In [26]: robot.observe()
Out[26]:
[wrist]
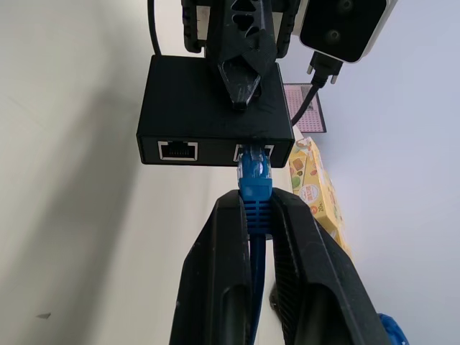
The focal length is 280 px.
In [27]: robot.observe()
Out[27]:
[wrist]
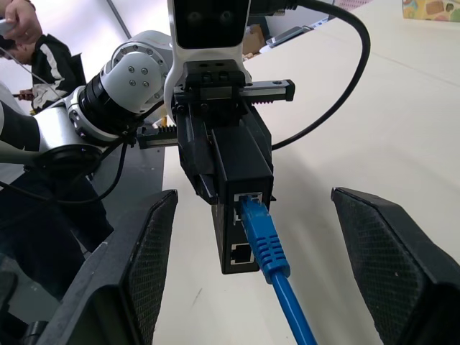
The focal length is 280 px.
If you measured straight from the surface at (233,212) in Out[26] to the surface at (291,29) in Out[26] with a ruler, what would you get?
about 11.5 centimetres
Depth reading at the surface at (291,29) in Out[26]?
about 14.8 centimetres
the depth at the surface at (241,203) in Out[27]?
about 11.9 centimetres
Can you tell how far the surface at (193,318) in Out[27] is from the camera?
about 25.2 centimetres
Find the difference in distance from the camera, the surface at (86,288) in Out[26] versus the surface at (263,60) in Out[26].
about 3.9 centimetres
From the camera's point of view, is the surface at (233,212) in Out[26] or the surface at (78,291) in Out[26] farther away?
the surface at (78,291) in Out[26]
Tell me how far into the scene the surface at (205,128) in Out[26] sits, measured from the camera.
about 10.2 centimetres
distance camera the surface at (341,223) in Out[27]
about 9.9 centimetres
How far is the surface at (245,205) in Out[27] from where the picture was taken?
about 11.7 centimetres
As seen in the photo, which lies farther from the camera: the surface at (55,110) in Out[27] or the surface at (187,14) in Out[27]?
the surface at (55,110) in Out[27]
